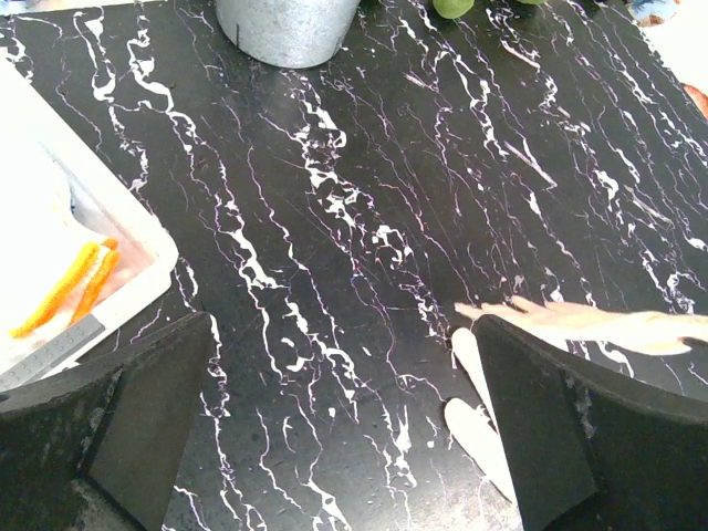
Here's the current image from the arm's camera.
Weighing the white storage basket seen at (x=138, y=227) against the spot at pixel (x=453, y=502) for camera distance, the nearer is the white storage basket seen at (x=138, y=227).
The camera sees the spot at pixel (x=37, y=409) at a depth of 68 mm.
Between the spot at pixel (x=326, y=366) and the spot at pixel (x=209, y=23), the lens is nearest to the spot at pixel (x=326, y=366).
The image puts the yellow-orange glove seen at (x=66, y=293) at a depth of 318 mm.
